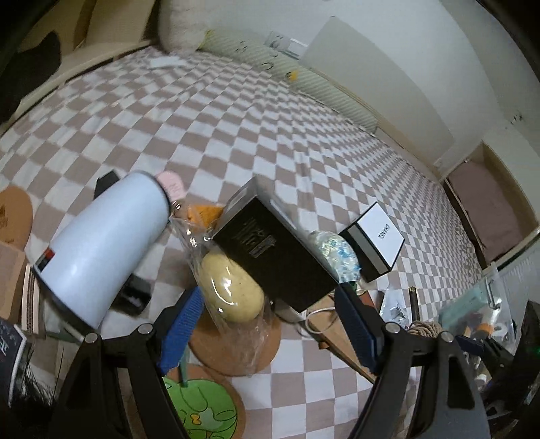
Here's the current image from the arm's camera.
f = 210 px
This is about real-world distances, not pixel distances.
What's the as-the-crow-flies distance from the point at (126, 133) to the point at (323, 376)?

39.1 centimetres

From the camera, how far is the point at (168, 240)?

19.0 centimetres

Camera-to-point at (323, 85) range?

69.5 centimetres

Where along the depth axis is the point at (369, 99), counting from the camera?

80.9 centimetres

